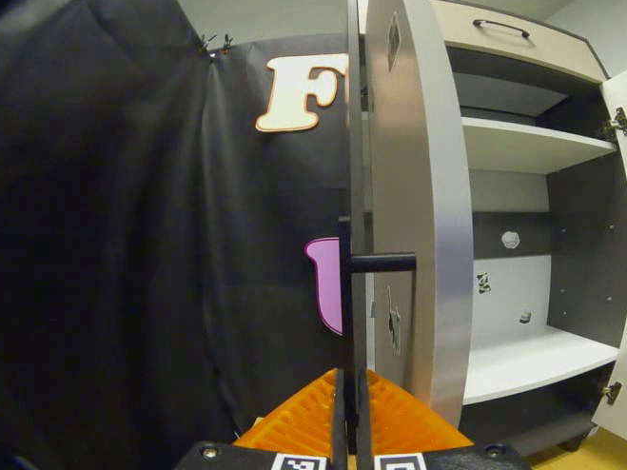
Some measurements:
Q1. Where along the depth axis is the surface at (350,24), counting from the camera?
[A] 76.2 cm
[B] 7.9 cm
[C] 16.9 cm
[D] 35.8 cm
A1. D

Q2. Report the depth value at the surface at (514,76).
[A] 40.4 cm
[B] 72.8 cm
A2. A

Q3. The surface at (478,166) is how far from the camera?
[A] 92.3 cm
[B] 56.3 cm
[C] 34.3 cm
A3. B

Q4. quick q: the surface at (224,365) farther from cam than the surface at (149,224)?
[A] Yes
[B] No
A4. A

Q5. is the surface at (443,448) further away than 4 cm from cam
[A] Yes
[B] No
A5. A

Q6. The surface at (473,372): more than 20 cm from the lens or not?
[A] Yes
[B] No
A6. A

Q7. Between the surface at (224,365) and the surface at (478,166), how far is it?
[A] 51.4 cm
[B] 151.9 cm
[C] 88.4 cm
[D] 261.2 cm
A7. C

